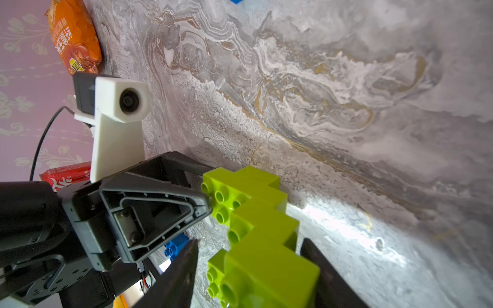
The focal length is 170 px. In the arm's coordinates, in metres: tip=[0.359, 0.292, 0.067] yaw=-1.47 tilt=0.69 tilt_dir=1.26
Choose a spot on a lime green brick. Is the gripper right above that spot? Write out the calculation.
Lime green brick: at (252, 216)
Going straight down, the gripper lands at: (289, 207)
Gap right in the image ≈ 0.001 m
Gap up in the image ≈ 0.017 m (as if seen from straight overhead; perspective puts the point's pixel below the landing spot)
Image right, in the arm's axes = (cos(yaw), sin(yaw)) = (cos(-1.47), sin(-1.47)) = (0.101, -0.995)
Image up, in the arm's axes = (-sin(yaw), cos(yaw)) = (0.995, 0.101)
Move = gap right · image right + gap up · image up = 0.001 · (0.101, -0.995) + 0.017 · (0.995, 0.101) = (0.017, 0.001) m
Goal = tip + move = (0.359, 0.292) + (0.017, 0.001) = (0.376, 0.293) m
Length of the move = √(0.017² + 0.001²) = 0.017 m
Lined up (within 0.02 m)? 0.017 < 0.02, so yes
